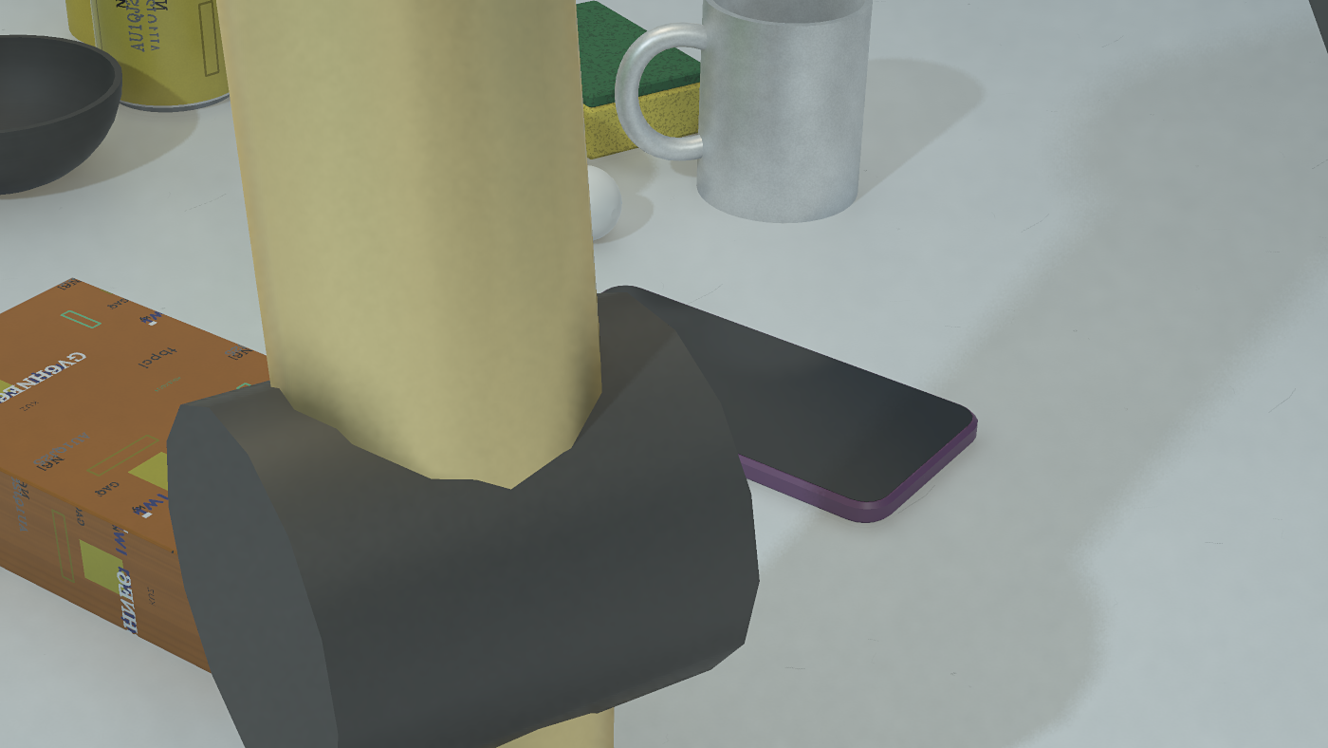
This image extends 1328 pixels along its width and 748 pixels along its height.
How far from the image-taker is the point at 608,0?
1.083m

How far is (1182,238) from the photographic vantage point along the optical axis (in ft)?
2.827

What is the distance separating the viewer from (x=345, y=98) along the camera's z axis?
1.219ft

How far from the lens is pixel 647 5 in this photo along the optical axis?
1078 mm

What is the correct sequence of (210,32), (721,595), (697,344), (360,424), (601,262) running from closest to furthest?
(360,424) < (721,595) < (697,344) < (601,262) < (210,32)

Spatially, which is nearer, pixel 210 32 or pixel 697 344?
pixel 697 344

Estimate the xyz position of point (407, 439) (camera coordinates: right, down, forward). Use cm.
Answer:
(-4.9, 1.3, 39.8)

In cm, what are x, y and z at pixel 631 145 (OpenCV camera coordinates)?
(-1.4, -10.1, 92.1)

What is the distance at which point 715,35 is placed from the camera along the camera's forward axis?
0.840 meters

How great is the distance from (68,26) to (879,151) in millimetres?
410

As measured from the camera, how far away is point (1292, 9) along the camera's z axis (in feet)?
3.590

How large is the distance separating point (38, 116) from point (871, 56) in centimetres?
39.5

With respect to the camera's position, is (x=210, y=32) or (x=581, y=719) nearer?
(x=581, y=719)

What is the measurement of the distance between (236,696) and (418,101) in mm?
147

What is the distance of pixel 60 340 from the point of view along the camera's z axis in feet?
2.261

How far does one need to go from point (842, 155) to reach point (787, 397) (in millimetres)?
167

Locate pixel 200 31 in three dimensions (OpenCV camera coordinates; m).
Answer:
(-0.207, -0.153, 0.931)

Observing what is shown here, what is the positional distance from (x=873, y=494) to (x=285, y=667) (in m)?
0.306

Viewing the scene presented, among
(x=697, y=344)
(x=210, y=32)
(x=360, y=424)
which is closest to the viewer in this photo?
(x=360, y=424)

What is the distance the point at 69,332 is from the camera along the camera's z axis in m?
0.694

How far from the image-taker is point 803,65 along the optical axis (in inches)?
32.67

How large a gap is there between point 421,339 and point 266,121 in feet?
0.161
